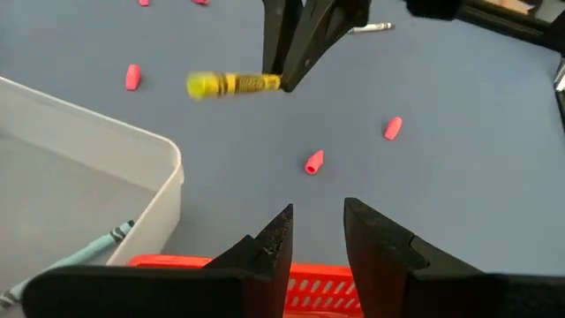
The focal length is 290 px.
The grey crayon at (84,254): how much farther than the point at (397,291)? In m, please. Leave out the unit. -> 0.115
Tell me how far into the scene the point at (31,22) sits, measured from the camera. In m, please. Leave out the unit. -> 0.307
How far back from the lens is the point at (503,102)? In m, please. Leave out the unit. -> 0.364
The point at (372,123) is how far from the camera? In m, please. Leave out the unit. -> 0.301
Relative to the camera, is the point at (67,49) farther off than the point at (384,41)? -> No.
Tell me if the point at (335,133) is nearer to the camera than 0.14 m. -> No.
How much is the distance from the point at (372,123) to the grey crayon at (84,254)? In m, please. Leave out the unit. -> 0.270
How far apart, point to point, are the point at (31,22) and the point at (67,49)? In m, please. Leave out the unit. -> 0.061
